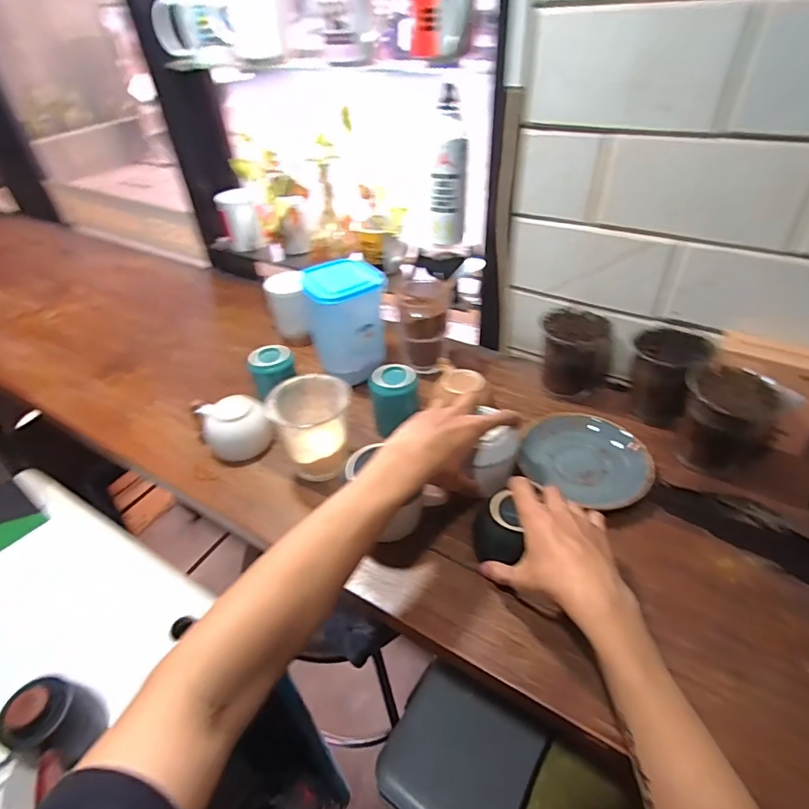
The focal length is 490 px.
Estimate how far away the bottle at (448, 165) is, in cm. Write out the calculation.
Opposite edges: (452, 83), (445, 247)
Actual size: about 23.2 cm
Size in the image = sqrt((452 - 445)^2 + (247 - 83)^2) = 164 px
Distance = focal length * actual size / size in the image = 490 * 23.2 / 164 = 69.3 cm
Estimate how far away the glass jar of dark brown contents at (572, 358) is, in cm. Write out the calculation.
Opposite edges: (573, 307), (573, 398)
Actual size: about 12.1 cm
Size in the image = 398 - 307 = 91 px
Distance = focal length * actual size / size in the image = 490 * 12.1 / 91 = 65.2 cm
